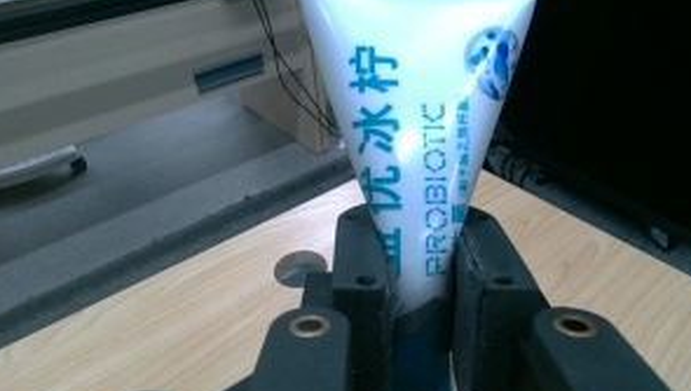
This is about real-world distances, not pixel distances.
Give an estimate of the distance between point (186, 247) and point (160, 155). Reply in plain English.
The estimated distance from point (160, 155) to point (186, 247) is 0.56 meters.
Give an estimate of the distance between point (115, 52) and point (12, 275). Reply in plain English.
The estimated distance from point (12, 275) to point (115, 52) is 0.69 meters.
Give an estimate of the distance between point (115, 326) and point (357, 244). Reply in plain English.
The estimated distance from point (357, 244) to point (115, 326) is 0.41 meters.
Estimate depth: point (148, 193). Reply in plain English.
As far as I can tell, point (148, 193) is 1.71 meters from the camera.
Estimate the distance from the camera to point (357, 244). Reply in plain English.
The depth at point (357, 244) is 0.09 meters.
